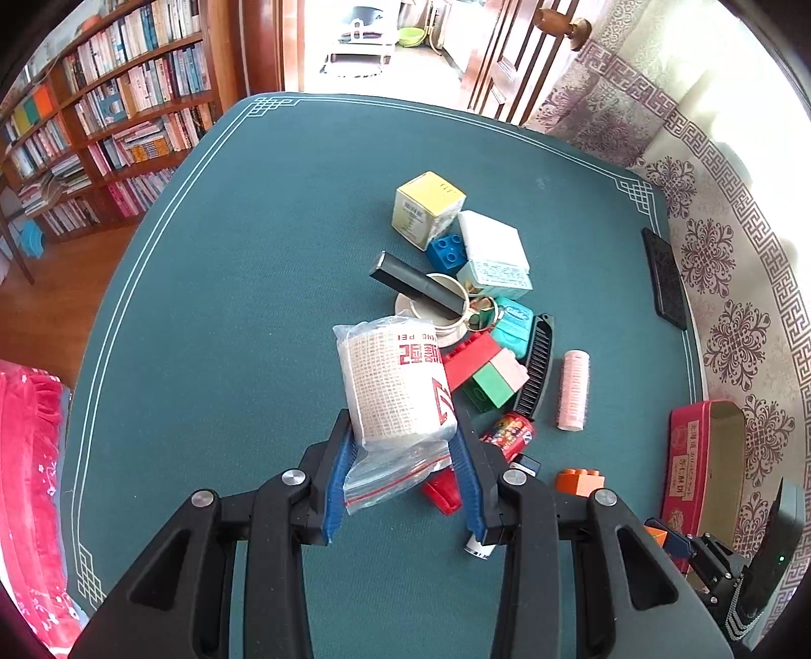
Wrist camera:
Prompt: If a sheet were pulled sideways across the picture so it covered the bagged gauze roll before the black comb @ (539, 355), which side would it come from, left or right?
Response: Left

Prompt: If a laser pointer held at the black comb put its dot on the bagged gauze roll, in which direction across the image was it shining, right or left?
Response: Left

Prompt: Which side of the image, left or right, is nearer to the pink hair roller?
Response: Right

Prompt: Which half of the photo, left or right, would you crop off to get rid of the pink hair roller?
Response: Right

